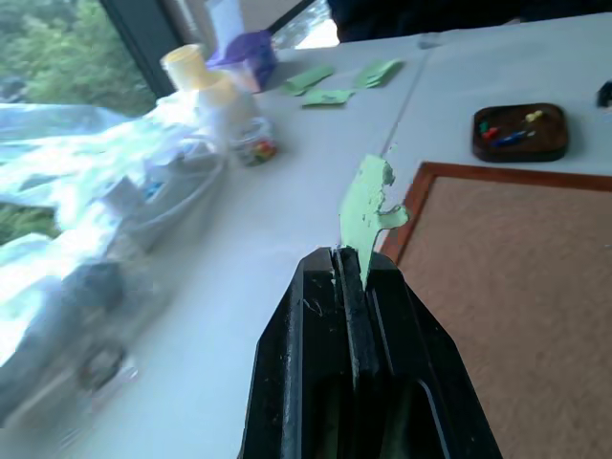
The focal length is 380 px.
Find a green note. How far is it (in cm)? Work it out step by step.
Pixel: (302, 81)
Edges: (285, 90), (333, 70)
Apparent span = sqrt((333 - 285)^2 + (90 - 70)^2) = 52 px
Actual span: about 8.7 cm
Depth = focal length * actual span / apparent span = 380 * 8.7 / 52 = 63.6 cm
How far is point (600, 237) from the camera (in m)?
0.278
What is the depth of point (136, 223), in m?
0.384
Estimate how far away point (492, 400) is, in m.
0.226
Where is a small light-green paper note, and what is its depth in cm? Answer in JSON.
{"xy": [370, 179], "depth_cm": 9.1}
